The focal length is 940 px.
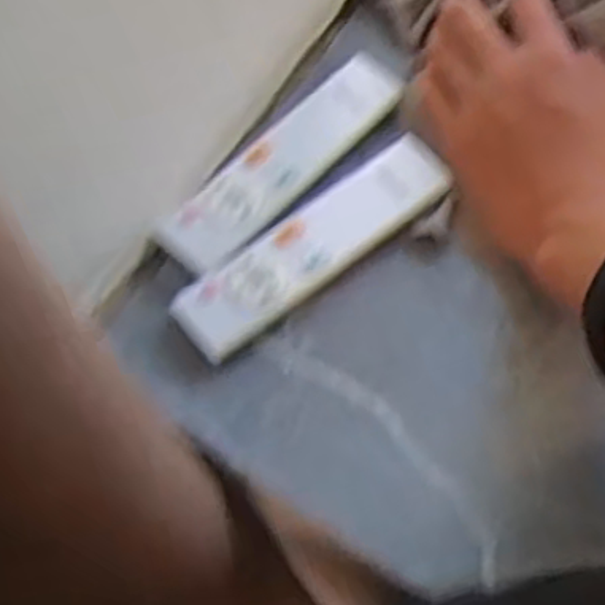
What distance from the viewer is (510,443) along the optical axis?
39.7 centimetres

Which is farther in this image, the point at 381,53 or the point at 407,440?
the point at 381,53

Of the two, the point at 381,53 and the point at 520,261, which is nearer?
the point at 520,261

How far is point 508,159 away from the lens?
1.374 ft

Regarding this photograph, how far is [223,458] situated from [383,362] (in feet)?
0.26

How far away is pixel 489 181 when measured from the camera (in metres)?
0.43

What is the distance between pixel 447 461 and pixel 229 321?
11.0 centimetres

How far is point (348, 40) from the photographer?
484 millimetres

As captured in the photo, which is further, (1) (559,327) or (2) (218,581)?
(1) (559,327)

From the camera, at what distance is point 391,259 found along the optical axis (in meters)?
0.43

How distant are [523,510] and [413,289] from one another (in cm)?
10.9

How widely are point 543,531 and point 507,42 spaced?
223 mm

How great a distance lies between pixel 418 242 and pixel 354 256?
0.105 feet

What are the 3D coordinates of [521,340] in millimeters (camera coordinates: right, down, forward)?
(98, 17, 418)

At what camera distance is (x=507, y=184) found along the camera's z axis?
16.54 inches

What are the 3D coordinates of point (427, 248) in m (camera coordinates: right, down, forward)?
(0.058, -0.025, 0.434)

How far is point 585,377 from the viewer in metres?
0.41

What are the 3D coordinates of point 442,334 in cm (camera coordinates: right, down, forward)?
(6.3, 1.4, 42.2)

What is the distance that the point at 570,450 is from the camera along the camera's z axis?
39.0 centimetres

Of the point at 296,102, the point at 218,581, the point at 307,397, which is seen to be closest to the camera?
the point at 218,581

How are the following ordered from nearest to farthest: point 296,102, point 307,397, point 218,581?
point 218,581 < point 307,397 < point 296,102

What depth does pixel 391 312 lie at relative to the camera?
42.6 centimetres

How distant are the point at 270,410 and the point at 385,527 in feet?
0.23
